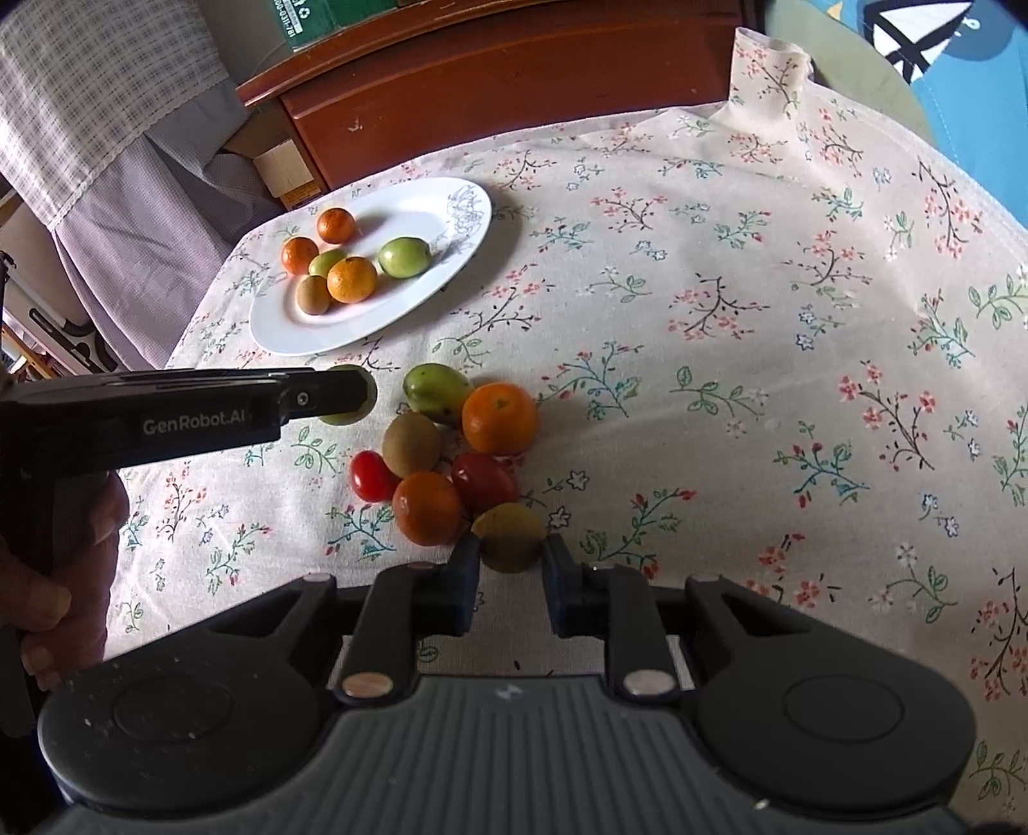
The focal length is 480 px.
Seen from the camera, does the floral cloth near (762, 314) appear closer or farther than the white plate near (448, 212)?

closer

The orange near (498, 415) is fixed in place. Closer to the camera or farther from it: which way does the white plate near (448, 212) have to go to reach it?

closer

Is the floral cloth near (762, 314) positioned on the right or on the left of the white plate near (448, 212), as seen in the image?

right

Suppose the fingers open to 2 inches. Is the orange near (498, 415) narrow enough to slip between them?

yep

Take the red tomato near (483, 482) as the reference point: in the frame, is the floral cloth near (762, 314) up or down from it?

up

